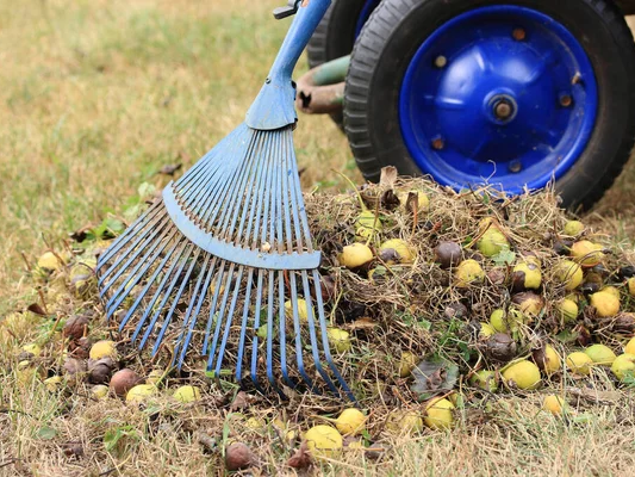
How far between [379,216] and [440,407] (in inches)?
26.2

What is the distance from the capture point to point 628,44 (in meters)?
3.02

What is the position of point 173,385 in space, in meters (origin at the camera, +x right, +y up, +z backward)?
(-0.40, -0.41, -2.33)

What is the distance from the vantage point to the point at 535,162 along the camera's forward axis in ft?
10.4

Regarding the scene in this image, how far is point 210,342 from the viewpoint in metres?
2.40

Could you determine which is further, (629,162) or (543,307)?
(629,162)

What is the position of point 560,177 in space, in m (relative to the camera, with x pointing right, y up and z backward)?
(0.90, 0.23, -3.14)

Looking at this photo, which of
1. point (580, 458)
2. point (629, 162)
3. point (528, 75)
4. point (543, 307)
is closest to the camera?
point (580, 458)

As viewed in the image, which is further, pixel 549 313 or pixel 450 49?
pixel 450 49

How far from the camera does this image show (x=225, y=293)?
2266 millimetres

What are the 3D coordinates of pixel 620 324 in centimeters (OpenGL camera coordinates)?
(89, -25, -250)

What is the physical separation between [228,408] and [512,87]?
1.61 meters

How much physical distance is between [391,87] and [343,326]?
105 cm

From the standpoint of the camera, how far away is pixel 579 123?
312 centimetres

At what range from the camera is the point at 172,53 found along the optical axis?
5.59 m

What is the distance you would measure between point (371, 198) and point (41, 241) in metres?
1.48

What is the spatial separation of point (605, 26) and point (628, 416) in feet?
4.79

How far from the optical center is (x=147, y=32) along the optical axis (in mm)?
5878

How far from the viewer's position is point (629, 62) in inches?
119

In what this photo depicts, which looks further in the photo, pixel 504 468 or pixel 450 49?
pixel 450 49

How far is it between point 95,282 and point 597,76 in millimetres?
1910

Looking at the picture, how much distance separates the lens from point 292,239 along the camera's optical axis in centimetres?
237

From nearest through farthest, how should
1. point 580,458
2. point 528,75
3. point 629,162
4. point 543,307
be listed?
point 580,458 < point 543,307 < point 528,75 < point 629,162
